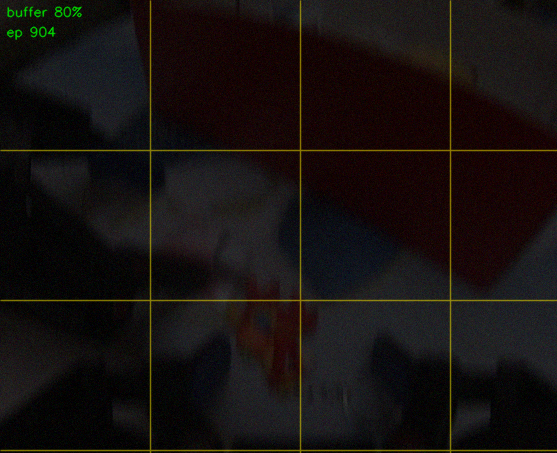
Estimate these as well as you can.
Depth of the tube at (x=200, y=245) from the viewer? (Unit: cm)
16.6 centimetres
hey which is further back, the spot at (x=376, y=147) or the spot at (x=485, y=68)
the spot at (x=485, y=68)
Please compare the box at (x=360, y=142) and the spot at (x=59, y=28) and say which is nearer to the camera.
the box at (x=360, y=142)
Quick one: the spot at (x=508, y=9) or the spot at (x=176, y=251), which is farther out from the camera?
the spot at (x=508, y=9)
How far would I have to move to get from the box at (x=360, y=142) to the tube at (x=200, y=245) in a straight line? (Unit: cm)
9.0 centimetres
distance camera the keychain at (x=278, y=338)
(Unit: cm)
15.3 centimetres
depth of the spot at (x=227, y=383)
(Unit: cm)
15.1 centimetres
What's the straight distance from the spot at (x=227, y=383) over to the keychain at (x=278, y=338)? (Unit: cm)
3.2 centimetres
